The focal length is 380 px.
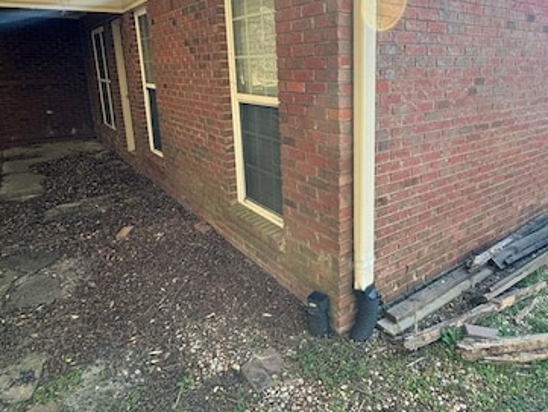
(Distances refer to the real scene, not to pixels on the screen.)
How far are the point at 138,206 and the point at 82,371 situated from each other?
283 cm

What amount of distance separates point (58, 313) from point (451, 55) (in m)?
3.48

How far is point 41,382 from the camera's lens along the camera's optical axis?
2.63 m

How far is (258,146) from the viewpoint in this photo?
10.7 ft

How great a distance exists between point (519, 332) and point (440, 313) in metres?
0.52

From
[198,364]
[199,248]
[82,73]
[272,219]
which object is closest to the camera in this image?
[198,364]

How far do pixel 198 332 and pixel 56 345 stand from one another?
91 centimetres

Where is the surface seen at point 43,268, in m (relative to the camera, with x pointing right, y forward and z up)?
(-2.04, 3.93, -0.52)

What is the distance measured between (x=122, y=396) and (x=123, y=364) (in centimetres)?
26

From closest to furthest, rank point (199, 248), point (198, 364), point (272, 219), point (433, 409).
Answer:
1. point (433, 409)
2. point (198, 364)
3. point (272, 219)
4. point (199, 248)

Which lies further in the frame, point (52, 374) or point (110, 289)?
point (110, 289)

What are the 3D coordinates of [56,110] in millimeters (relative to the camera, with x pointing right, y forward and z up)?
(-5043, 9692, 2380)

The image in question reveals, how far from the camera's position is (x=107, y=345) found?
2.86 metres

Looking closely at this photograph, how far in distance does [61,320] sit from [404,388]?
2.46 meters

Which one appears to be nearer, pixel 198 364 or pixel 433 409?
pixel 433 409

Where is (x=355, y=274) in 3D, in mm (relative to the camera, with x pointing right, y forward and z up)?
(554, 2481, -425)

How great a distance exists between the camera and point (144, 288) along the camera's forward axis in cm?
345

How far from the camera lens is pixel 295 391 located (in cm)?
231

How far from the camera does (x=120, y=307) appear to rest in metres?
3.24

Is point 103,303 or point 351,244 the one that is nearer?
point 351,244

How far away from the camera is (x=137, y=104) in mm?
6002

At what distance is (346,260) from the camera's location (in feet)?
8.03

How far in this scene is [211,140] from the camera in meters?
3.89
